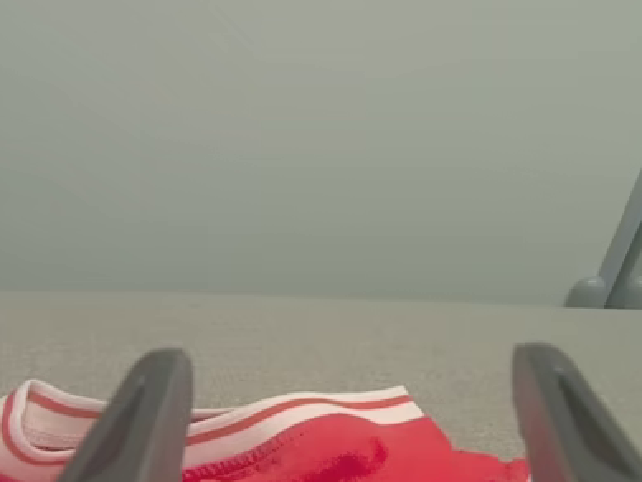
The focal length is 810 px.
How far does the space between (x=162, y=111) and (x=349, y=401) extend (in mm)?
436

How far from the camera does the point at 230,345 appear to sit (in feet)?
1.305

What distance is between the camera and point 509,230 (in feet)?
2.657

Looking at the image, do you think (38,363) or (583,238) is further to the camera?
(583,238)

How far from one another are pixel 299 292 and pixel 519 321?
0.338 metres

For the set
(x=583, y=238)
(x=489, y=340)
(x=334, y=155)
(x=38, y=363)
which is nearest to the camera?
(x=38, y=363)

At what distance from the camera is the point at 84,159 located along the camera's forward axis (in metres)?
0.684

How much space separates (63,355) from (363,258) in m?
0.450

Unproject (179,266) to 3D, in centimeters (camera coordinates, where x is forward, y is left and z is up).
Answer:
(74.9, 12.8, -2.5)

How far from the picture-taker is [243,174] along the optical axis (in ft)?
2.361

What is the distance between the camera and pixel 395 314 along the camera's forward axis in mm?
462

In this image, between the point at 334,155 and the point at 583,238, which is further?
the point at 583,238

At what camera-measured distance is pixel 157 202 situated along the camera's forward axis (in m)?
0.715

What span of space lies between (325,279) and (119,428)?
702mm

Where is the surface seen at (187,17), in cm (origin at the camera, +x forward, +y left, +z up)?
(64.8, 10.2, 17.1)

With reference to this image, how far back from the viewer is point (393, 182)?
2.475 ft

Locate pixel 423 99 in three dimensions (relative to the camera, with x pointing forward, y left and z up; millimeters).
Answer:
(722, -90, 123)

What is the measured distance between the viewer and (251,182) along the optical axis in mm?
724

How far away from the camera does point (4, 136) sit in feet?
2.169

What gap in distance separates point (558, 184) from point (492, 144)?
0.090 metres

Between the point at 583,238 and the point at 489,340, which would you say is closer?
the point at 489,340

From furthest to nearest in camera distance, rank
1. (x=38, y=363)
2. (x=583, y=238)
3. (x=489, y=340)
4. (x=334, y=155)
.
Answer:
(x=583, y=238) > (x=334, y=155) > (x=489, y=340) > (x=38, y=363)

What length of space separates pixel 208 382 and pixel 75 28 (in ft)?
1.229
